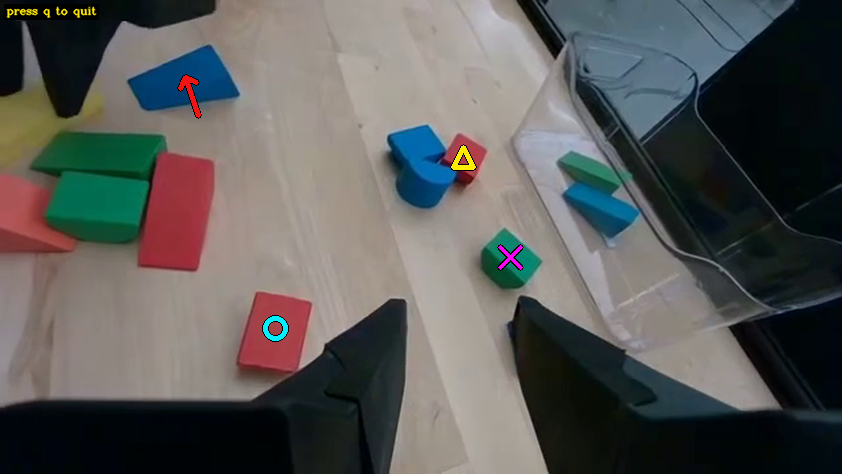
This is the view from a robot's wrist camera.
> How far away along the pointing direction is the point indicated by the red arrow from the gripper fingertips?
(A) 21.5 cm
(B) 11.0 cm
(A) 21.5 cm
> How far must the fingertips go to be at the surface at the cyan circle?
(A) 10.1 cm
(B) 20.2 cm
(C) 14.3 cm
(C) 14.3 cm
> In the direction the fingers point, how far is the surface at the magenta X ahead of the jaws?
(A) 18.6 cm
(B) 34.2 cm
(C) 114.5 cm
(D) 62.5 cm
(A) 18.6 cm
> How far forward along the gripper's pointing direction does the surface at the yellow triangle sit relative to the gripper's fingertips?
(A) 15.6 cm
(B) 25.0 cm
(B) 25.0 cm
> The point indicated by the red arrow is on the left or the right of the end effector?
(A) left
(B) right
(A) left
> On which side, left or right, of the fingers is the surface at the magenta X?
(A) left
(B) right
(B) right
